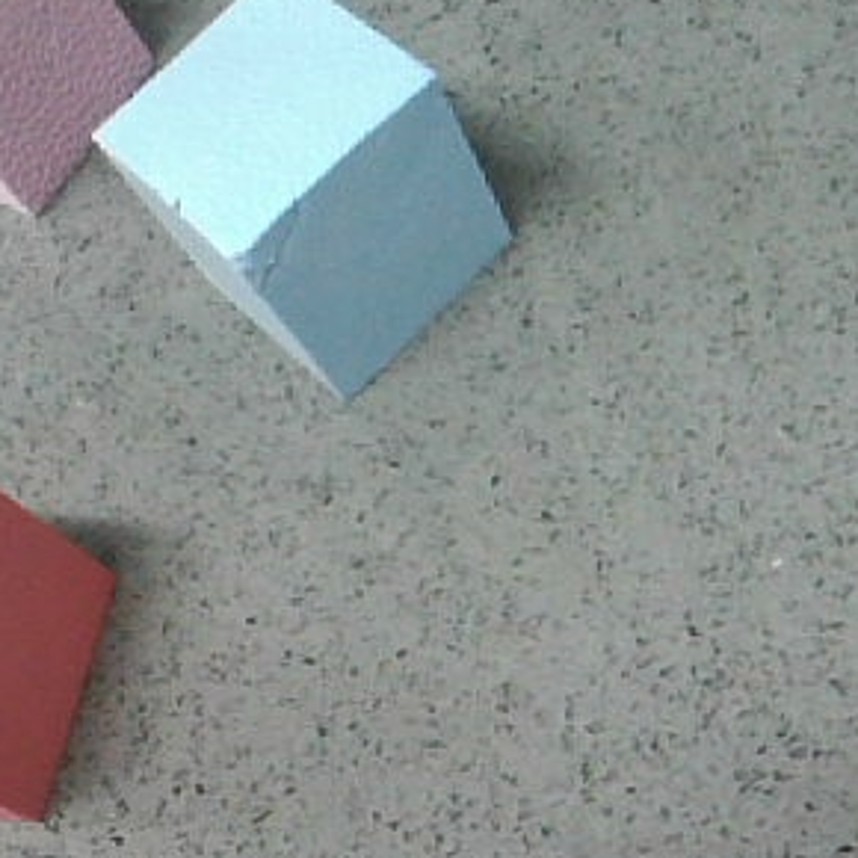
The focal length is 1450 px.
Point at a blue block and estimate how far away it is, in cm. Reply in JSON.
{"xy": [300, 152], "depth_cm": 31.0}
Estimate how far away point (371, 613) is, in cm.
33.4
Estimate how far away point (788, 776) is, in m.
0.292
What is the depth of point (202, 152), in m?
0.318
